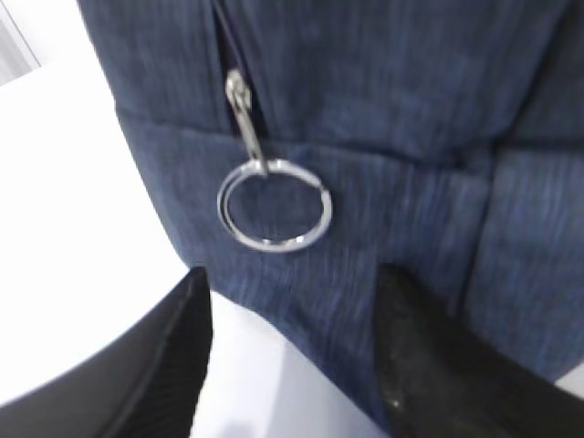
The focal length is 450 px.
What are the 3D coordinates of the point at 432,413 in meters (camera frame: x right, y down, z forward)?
(0.024, 0.036, 0.078)

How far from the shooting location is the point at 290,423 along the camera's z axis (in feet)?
0.489

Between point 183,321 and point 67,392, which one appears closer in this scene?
point 67,392

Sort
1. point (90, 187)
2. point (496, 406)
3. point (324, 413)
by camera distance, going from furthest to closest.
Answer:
point (90, 187) > point (324, 413) > point (496, 406)

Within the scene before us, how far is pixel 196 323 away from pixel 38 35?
957 mm

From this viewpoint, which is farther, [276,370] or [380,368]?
[276,370]

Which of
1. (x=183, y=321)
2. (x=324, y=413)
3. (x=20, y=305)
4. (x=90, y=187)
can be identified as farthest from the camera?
(x=90, y=187)

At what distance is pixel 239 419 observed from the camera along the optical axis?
156mm

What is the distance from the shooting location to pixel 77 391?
0.067 m

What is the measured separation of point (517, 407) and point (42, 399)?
67 mm

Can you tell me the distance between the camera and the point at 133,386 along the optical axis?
0.068 metres

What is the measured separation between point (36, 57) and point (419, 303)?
103.6 cm

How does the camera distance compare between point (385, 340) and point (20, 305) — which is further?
point (20, 305)

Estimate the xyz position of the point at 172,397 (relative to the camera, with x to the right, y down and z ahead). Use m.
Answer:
(-0.023, 0.037, 0.086)

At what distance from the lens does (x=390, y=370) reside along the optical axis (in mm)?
104

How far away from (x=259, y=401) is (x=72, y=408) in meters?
0.108

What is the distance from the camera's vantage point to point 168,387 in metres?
0.083

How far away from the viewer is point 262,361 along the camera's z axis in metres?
0.173

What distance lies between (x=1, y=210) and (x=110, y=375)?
369 mm

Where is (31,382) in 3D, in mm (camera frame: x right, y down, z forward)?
(-117, 80, 201)

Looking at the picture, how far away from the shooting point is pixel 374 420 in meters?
0.143

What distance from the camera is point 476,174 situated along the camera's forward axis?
0.301 feet

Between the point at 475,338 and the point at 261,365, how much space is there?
0.106m
